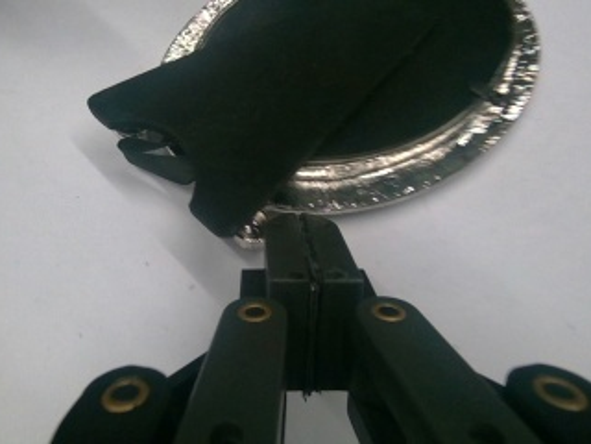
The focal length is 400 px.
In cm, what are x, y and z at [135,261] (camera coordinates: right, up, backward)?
(-4.8, -1.2, -11.6)

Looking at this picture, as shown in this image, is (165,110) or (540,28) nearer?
(165,110)

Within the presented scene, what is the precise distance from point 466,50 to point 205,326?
140 millimetres

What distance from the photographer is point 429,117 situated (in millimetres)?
142

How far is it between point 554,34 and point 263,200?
172mm

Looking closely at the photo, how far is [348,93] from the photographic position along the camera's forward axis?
139 mm

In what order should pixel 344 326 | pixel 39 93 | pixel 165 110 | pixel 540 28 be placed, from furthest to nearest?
pixel 540 28, pixel 39 93, pixel 165 110, pixel 344 326

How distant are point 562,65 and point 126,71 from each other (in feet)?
0.595

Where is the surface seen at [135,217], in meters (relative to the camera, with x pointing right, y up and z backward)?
(-0.051, 0.001, -0.123)

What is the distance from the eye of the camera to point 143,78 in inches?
5.12

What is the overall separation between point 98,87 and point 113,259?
0.245ft

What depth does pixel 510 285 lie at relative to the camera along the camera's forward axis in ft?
0.410

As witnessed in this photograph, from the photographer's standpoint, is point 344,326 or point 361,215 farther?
point 361,215

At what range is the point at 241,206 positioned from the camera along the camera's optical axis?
9.9 centimetres

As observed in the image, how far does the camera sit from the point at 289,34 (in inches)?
5.90

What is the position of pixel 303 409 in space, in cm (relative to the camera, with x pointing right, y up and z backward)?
(0.2, -4.5, -9.7)

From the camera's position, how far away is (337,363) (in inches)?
2.96

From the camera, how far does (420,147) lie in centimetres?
13.6

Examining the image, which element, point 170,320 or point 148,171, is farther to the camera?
point 148,171

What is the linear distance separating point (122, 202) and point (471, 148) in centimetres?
11.7

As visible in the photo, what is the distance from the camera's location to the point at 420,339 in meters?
0.062

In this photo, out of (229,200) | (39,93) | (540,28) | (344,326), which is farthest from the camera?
(540,28)

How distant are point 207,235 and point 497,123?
0.354 feet
